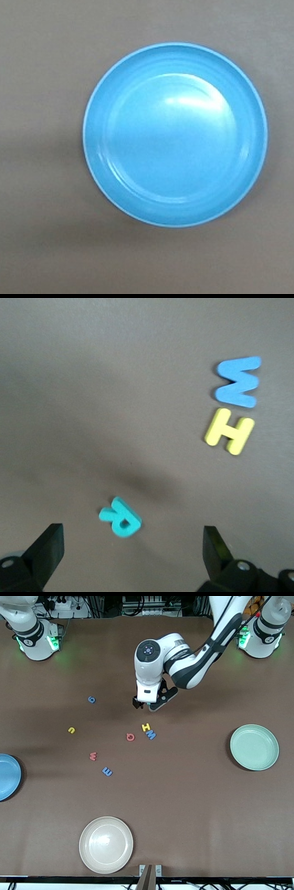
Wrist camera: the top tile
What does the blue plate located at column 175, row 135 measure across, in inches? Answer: The true width of the blue plate located at column 175, row 135 is 7.8 in.
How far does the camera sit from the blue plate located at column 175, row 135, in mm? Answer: In this image, the depth of the blue plate located at column 175, row 135 is roughly 474 mm.
